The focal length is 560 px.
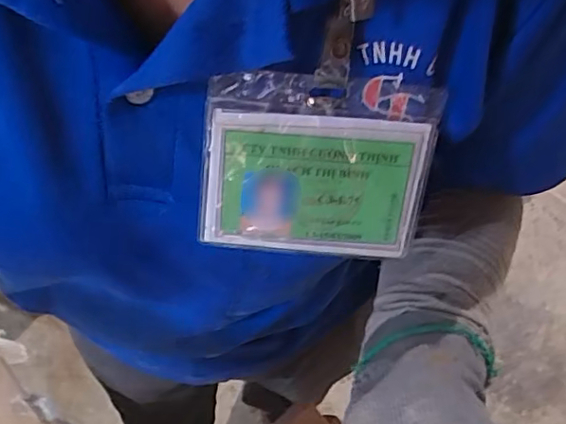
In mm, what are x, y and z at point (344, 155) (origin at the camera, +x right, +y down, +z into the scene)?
(27, -25, 250)

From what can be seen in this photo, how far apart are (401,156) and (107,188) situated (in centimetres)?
13.4

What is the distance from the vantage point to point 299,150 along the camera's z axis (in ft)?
0.814

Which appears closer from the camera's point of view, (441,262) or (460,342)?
(460,342)

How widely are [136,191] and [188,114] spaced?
4.6cm

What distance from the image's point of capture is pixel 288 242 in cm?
26.3

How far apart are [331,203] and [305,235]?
0.064 ft

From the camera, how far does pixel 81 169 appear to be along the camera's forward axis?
252mm

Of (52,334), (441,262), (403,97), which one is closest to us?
(403,97)

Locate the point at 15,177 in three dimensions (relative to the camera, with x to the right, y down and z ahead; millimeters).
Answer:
(-117, -15, 247)

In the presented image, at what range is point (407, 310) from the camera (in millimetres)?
279

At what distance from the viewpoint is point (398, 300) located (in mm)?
292

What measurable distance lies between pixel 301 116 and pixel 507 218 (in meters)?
0.181

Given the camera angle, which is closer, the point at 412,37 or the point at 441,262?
the point at 412,37

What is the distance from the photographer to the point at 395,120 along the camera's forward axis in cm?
24.7

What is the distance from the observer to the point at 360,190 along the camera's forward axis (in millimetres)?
257

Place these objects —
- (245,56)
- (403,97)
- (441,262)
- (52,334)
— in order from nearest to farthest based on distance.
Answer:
(245,56) < (403,97) < (441,262) < (52,334)

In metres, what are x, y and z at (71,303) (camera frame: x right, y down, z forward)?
(-0.137, 0.059, 0.367)

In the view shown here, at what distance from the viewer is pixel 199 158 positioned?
24.9 centimetres

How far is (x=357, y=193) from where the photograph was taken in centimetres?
25.7

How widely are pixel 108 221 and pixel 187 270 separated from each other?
1.92 inches

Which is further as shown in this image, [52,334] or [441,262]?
[52,334]

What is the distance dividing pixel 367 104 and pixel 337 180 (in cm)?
3.6
